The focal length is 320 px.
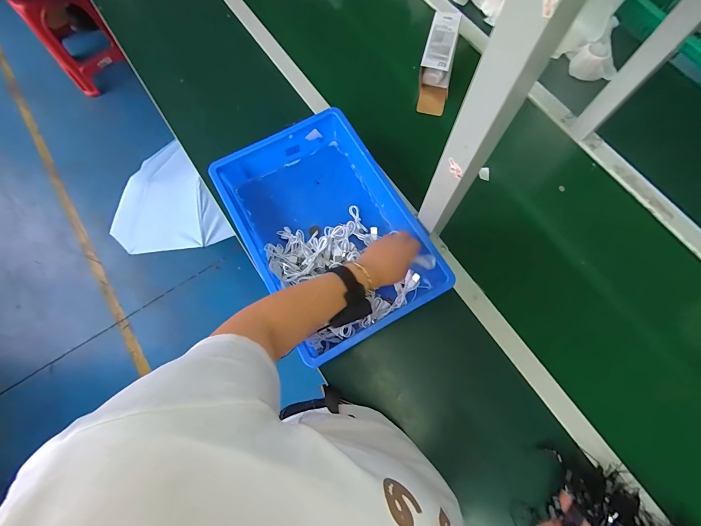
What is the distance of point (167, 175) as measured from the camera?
3.083ft

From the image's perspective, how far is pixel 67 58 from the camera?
5.646 ft

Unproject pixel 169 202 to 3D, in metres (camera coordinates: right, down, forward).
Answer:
(-0.510, -0.170, 0.904)

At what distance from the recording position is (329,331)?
0.57 m

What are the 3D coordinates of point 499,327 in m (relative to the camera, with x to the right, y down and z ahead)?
(0.285, 0.123, 0.608)

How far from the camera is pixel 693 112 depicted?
75.4 cm

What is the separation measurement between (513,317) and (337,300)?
556mm

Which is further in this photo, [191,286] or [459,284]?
[191,286]

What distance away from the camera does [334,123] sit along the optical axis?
691 millimetres

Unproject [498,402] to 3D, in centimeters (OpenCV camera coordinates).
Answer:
(28.0, 26.4, 59.9)

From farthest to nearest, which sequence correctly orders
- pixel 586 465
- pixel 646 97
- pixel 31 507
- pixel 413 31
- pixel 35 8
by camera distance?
pixel 35 8, pixel 413 31, pixel 646 97, pixel 586 465, pixel 31 507

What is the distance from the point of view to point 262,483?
166 millimetres

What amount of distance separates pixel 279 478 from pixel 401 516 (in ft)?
0.26

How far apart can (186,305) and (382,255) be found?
1327mm

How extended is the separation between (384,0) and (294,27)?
0.936 ft

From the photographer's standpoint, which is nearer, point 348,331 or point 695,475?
point 348,331

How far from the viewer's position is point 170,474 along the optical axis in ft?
0.49

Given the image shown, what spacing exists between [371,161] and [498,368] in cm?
47.8

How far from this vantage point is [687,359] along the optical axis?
0.93m

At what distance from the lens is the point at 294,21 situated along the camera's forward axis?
99.7 cm

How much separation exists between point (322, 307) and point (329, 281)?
37mm

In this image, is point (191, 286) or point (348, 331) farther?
point (191, 286)

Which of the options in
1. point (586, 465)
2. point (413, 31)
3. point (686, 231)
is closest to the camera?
point (586, 465)
